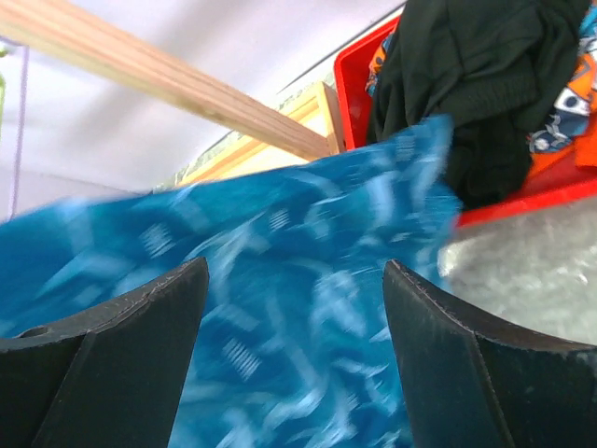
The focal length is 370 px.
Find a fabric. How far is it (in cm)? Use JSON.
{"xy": [490, 64], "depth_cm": 36.6}
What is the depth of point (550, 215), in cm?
40.5
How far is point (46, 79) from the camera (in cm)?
58.2
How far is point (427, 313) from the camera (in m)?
0.094
